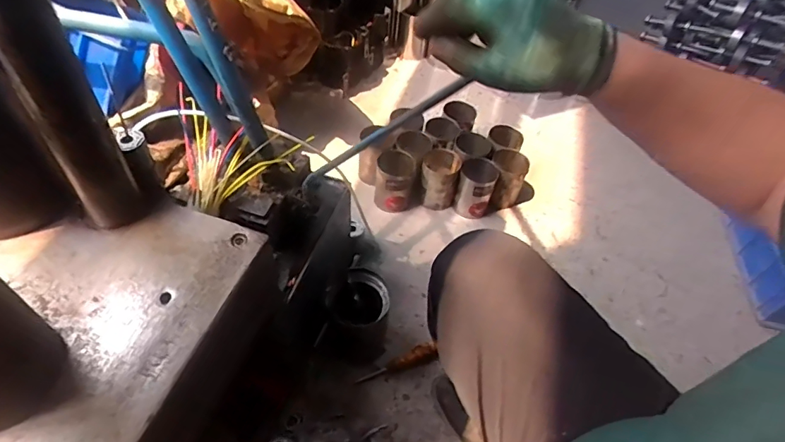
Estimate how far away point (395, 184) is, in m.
1.13
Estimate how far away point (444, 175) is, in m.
1.15
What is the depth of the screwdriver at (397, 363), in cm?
92.9
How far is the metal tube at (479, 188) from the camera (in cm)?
118.1
